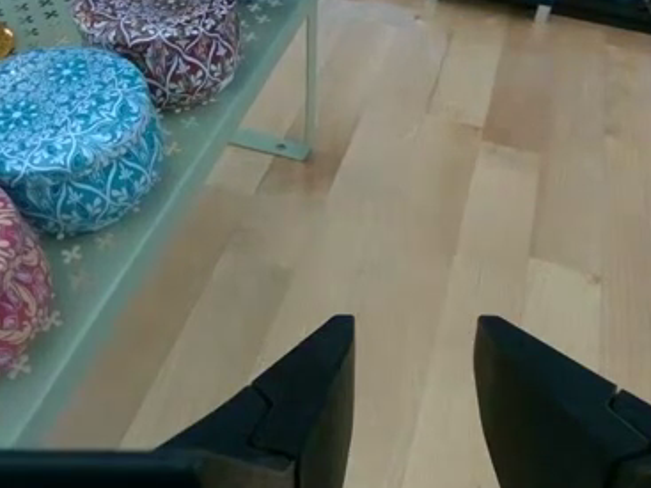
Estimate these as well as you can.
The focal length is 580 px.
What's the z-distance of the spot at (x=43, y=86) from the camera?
Looks like 19.1 centimeters.
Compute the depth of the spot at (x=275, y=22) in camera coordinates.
About 28.7 centimeters.
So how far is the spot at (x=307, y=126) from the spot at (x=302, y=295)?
Looks like 12.8 centimeters.
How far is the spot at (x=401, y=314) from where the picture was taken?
34.9 centimeters, roughly.
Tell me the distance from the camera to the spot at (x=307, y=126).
Roughly 41.3 centimeters from the viewpoint.
